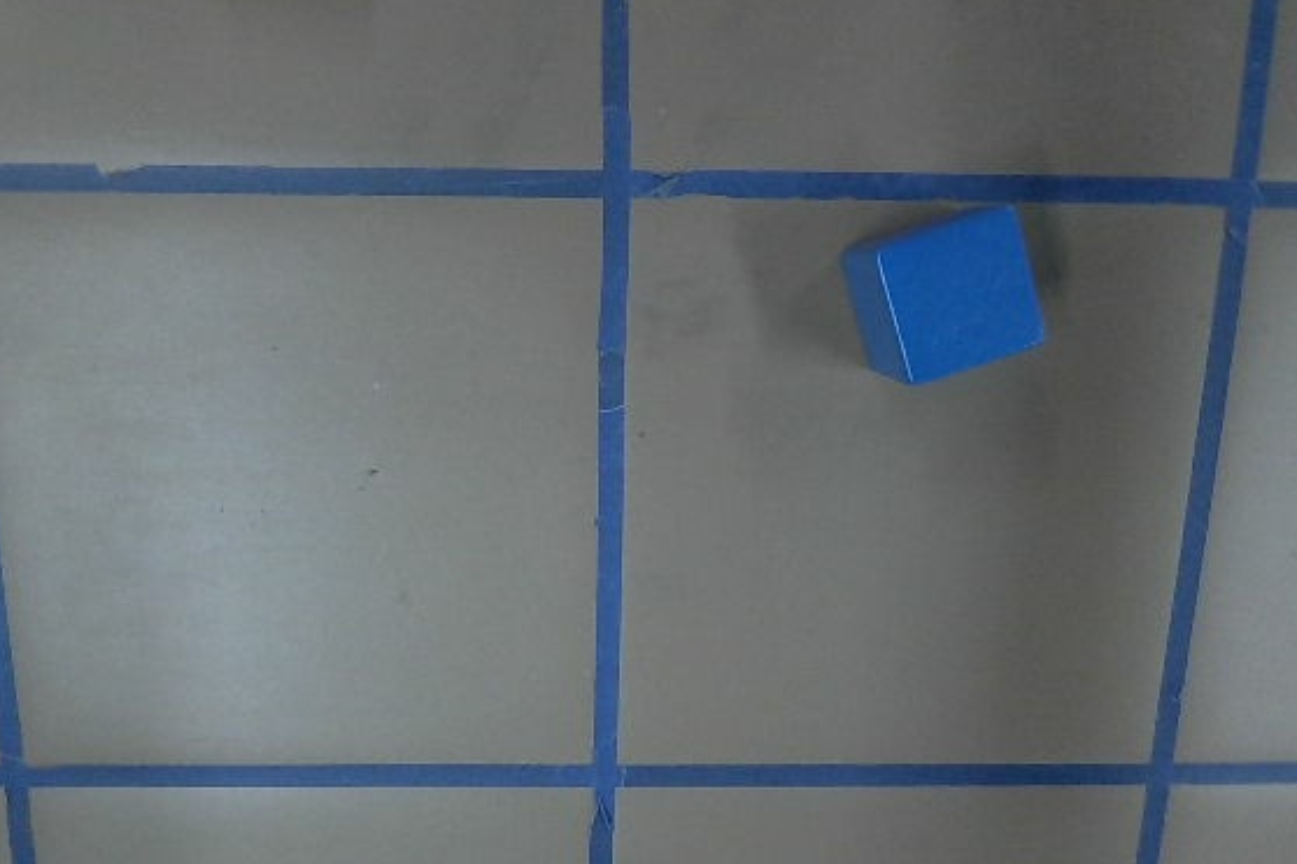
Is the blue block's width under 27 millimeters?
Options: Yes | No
No
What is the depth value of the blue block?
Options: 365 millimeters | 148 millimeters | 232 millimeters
365 millimeters
